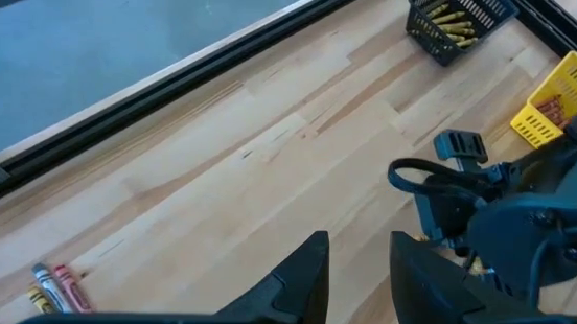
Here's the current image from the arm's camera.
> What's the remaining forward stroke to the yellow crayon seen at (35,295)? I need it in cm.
15.3 centimetres
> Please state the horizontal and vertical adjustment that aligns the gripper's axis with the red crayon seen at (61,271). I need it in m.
left by 0.262 metres and down by 0.122 metres
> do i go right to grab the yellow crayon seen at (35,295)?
nope
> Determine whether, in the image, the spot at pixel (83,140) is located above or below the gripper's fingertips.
above
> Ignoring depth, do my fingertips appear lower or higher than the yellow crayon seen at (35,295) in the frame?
higher
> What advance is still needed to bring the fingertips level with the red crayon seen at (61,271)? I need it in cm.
17.0 centimetres
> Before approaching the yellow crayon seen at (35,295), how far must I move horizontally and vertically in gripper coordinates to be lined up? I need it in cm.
left by 27.7 centimetres and down by 13.7 centimetres
